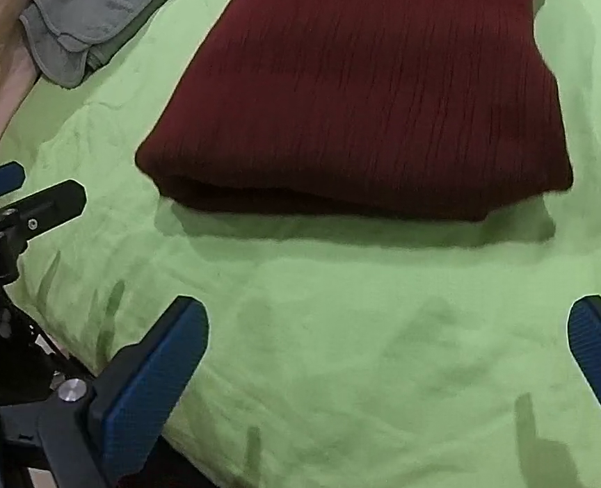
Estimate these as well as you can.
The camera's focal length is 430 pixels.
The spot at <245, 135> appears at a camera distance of 20.0 centimetres.
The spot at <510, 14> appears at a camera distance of 17.8 centimetres.
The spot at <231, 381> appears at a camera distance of 20.6 centimetres.
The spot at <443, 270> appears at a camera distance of 18.3 centimetres.
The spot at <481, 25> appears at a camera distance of 17.5 centimetres.
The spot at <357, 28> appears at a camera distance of 19.5 centimetres.
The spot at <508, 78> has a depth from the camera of 16.1 centimetres.
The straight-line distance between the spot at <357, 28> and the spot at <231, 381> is 18.8 centimetres.
